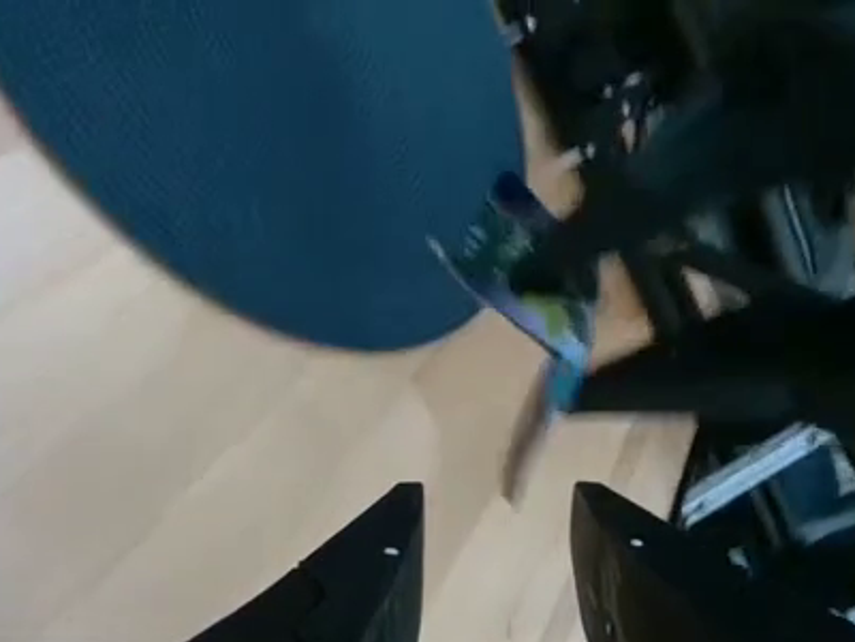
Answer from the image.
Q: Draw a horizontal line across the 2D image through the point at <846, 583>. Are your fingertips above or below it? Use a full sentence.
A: The fingertips appear above the point at <846, 583> in the 2D image.
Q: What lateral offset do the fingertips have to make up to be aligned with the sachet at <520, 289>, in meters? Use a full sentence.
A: I need to move sideways to line up with the sachet at <520, 289>, and the move is 0.016 m right.
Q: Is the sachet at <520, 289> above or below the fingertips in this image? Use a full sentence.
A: The sachet at <520, 289> appears above the fingertips in the image.
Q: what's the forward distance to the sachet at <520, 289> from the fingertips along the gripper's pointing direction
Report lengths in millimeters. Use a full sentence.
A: To be level with the sachet at <520, 289>, the gripper must still advance 75 mm.
